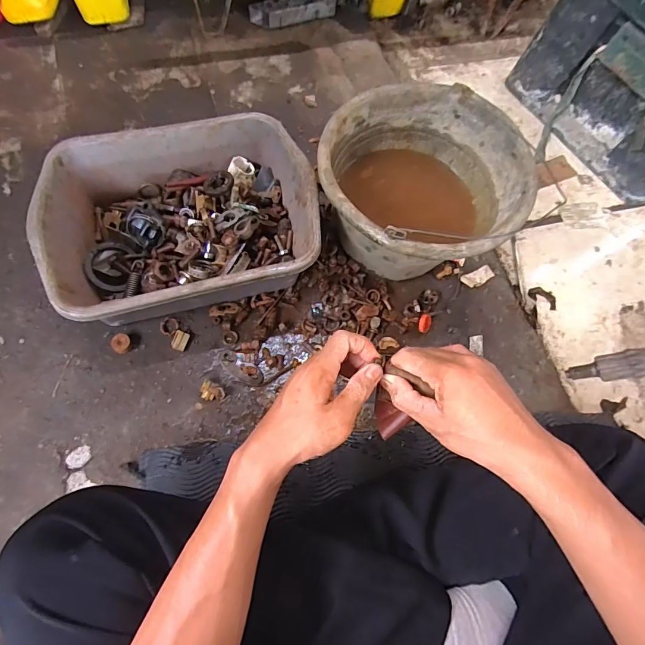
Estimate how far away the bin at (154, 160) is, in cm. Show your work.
Edges: (26, 237), (317, 195)
Actual size ≈ 41.5 cm
Size in pixels = sqrt((317 - 26)^2 + (237 - 195)^2) = 294 px
Focal length ≈ 380 px
Depth = focal length * actual size / size in pixels = 380 * 41.5 / 294 = 53.6 cm
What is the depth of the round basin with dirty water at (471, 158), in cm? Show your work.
Edges: (318, 181), (538, 181)
Actual size ≈ 30.0 cm
Size in pixels = 538 - 318 = 220 px
Depth = focal length * actual size / size in pixels = 380 * 30.0 / 220 = 51.8 cm
